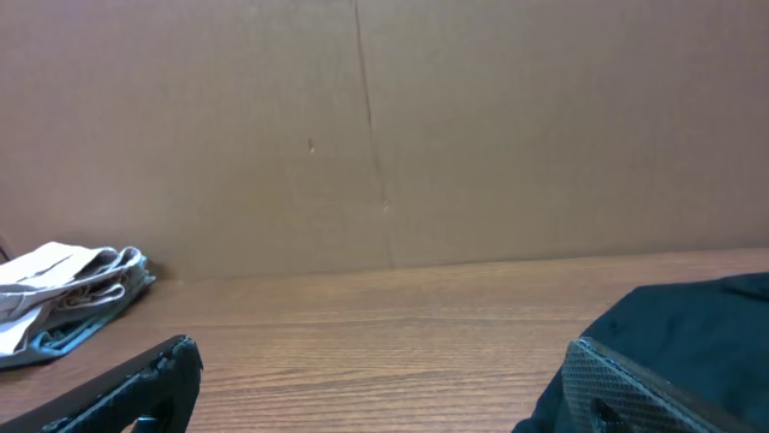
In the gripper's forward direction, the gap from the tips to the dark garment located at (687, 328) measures 22 cm.
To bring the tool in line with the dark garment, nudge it right.
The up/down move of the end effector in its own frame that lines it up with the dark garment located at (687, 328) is 18 cm down.
